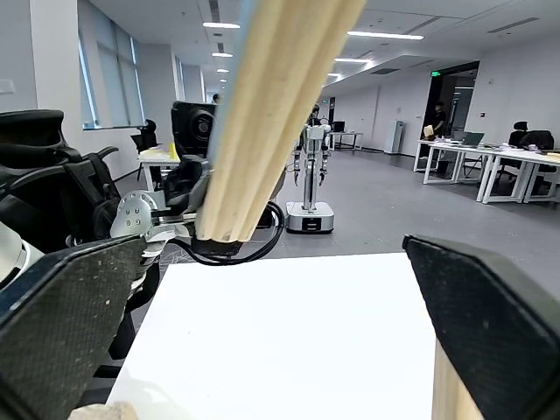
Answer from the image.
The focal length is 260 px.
Tell me the distance from the viewpoint to the point at 487,341. Answer in millimeters. Answer: 57 millimetres
Which of the point at 318,266 and the point at 411,260 is at the greater distance from the camera? Answer: the point at 318,266
I'd like the distance from the camera to the point at 337,296. Answer in millimeters. Answer: 582 millimetres
From this vantage point, how far off is the point at 25,362 (millimeters)? Answer: 66 millimetres
